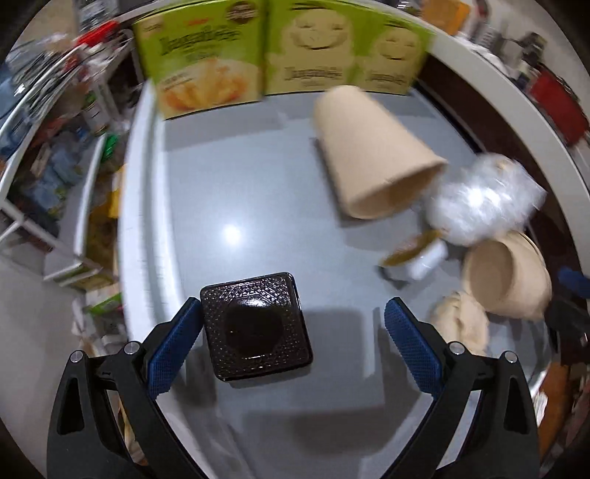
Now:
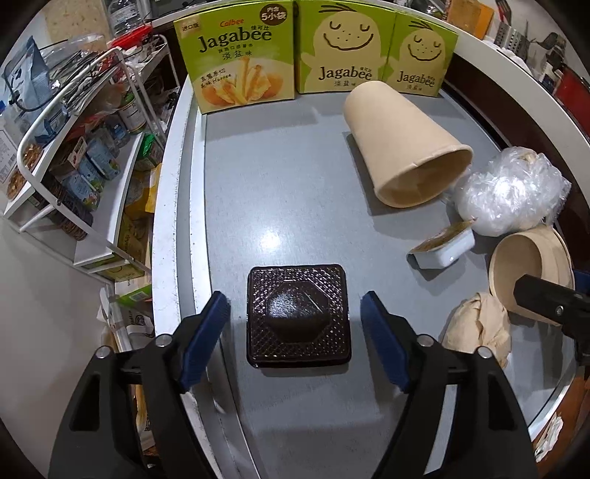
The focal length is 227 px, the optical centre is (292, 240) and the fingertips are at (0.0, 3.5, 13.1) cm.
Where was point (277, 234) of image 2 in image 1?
[246, 248]
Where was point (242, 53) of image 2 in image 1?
[207, 54]
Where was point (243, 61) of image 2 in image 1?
[207, 63]
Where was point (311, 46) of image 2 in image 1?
[279, 46]
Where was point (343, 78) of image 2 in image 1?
[311, 78]
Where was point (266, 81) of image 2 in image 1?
[231, 84]
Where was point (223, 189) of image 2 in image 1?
[188, 202]
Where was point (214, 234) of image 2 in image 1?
[182, 243]
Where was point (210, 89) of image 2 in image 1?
[172, 93]
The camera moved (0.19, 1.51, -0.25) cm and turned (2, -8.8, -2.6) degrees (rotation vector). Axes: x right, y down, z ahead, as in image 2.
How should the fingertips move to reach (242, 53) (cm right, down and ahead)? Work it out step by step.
In image 1: (207, 54)
Lens distortion: too large to triangulate
Estimated depth: about 14.8 cm
Right of the camera: about -4.5 cm
Down from the camera: about -16.8 cm
Offset = (right, down, depth) - fingertips = (-4.5, -16.8, 14.8) - (0.0, 3.5, 13.1) = (-4.5, -20.3, 1.7) cm
Between the fingers? no
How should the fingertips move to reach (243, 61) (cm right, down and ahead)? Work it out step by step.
In image 1: (207, 63)
Lens distortion: significant, but it mostly cancels in the depth
With the camera's turn undone = (207, 63) rotated by (-2, 8.8, 2.6) degrees = (254, 80)
Disparity in y = 80 - 61 = 19 px
Pixels from centre = 80 - 240 = -160 px
Depth = (focal length * move down - pixels from centre * move ahead) / disparity = (227 * 1.51 - (-160) * (-0.25)) / 19 = (342.77 - 40) / 19 = 302.77 / 19 = 15.9 cm
Right of the camera: about -4.6 cm
Down from the camera: about -16.7 cm
Offset = (right, down, depth) - fingertips = (-4.6, -16.7, 15.9) - (0.0, 3.5, 13.1) = (-4.6, -20.2, 2.8) cm
Between the fingers? no
